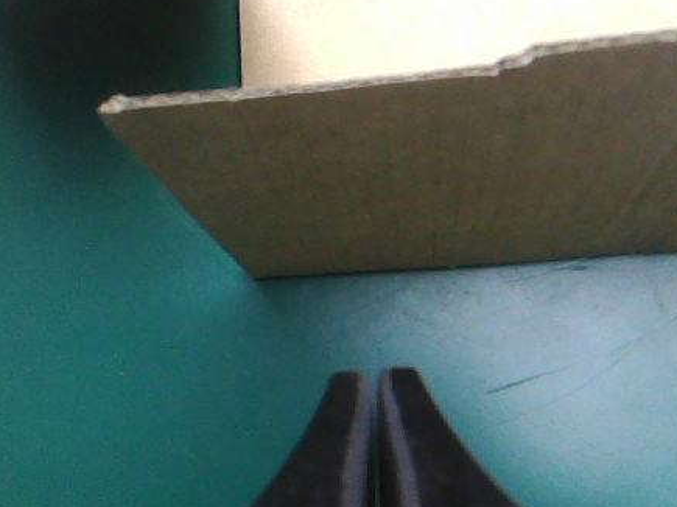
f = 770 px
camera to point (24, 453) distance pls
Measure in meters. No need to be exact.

0.20 meters

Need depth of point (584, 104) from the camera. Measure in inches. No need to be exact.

4 inches

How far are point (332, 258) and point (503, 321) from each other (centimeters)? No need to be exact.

5 centimeters

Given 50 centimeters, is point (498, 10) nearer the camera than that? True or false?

True

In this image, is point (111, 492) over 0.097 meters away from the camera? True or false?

True

